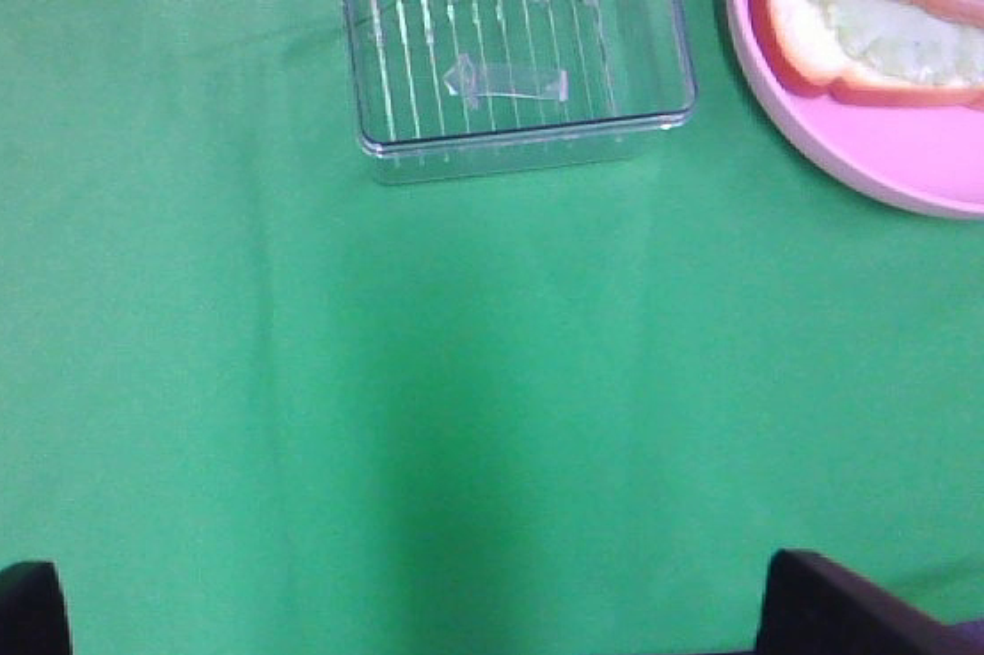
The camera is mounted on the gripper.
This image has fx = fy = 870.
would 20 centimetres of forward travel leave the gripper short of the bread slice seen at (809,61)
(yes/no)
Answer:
yes
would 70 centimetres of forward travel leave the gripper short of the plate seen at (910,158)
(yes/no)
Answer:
no
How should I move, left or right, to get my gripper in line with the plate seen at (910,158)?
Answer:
That's right.
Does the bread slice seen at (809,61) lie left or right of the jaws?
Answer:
Going by the photo, right.
